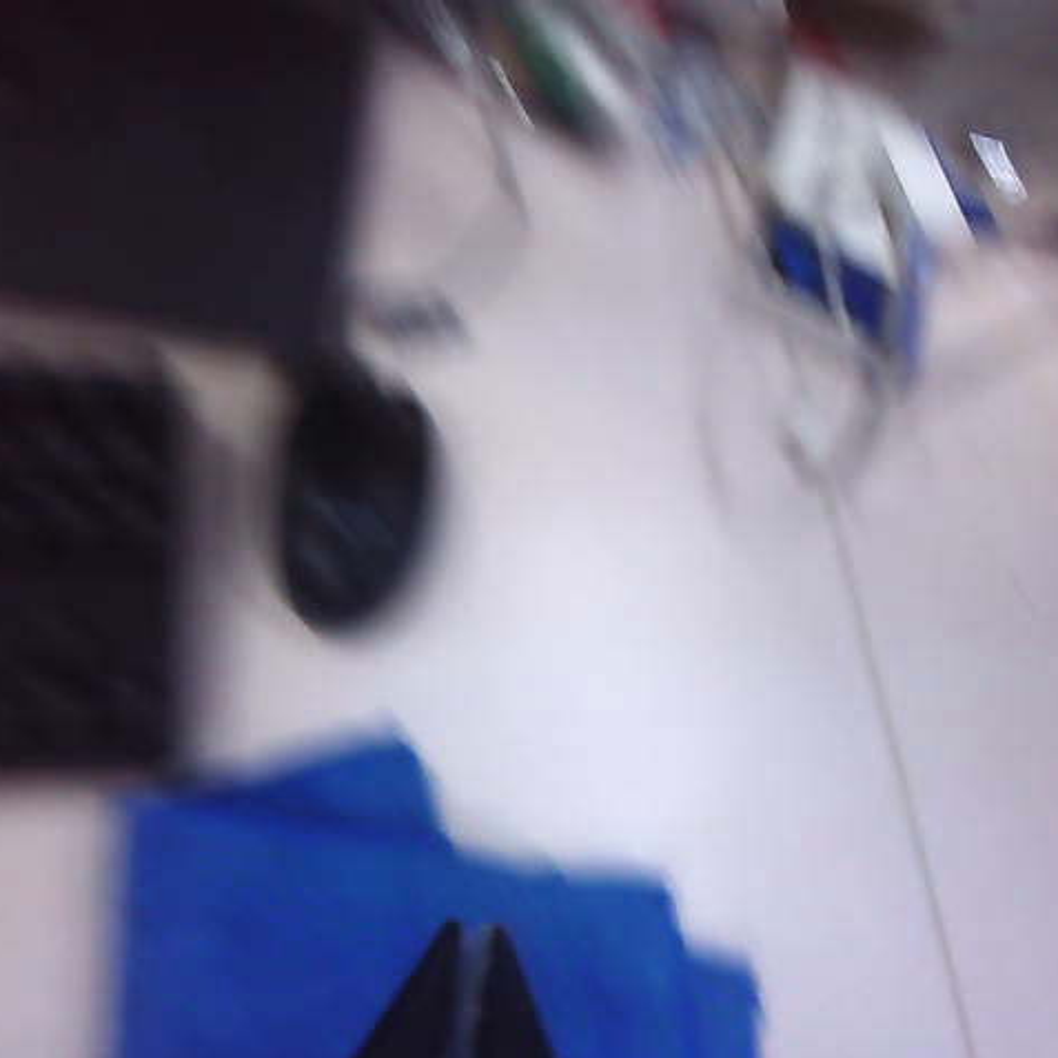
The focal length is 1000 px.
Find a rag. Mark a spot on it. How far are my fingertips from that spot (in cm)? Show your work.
Where the fingertips would meet: pixel (472, 939), depth ≈ 9.5 cm
Rag: pixel (287, 910), depth ≈ 28.7 cm
Ahead = object depth - fingertip depth = 28.7 - 9.5 = 19.2 cm
Right of the fingertips ≈ -7.1 cm
Down from the fingertips ≈ 6.9 cm
Distance = √(ahead² + right² + down²) = √(19.2² + (-7.1)² + 6.9²) = 21.6 cm
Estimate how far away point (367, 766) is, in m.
0.334
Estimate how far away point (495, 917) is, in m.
0.317
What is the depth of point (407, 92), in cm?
47.8
